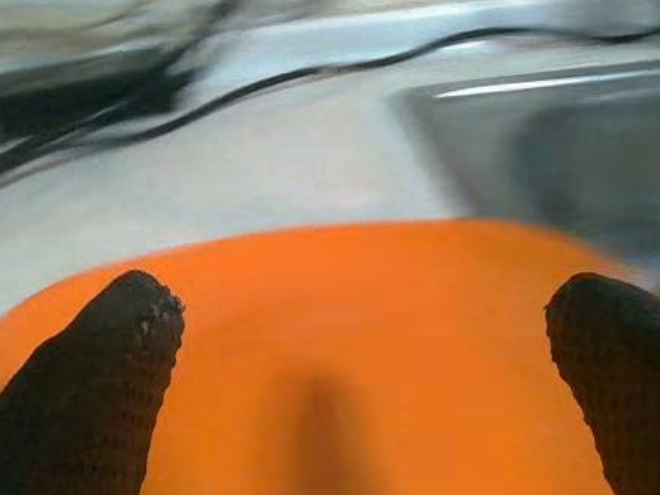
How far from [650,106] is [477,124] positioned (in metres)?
0.131

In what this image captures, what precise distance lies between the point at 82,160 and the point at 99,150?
0.047ft

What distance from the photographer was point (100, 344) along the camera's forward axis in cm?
7.5

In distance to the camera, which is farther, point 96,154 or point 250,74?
point 250,74

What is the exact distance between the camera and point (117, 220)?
306 mm

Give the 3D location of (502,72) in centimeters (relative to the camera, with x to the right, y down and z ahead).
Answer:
(12.3, -12.4, 43.6)

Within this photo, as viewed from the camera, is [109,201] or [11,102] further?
[11,102]

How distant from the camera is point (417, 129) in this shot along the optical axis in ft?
1.238

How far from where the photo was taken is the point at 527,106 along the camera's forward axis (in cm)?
39.6

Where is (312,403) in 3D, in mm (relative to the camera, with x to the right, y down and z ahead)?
(-5, 41, 155)

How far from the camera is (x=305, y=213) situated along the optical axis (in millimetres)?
305

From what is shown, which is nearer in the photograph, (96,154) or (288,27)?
(96,154)

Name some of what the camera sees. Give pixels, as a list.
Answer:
- plate (360,416)

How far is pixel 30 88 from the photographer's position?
38.6 centimetres

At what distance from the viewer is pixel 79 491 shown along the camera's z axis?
63 millimetres

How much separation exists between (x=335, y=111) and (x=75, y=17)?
0.628 feet

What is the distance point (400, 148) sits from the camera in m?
0.359

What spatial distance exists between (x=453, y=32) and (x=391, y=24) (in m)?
0.048
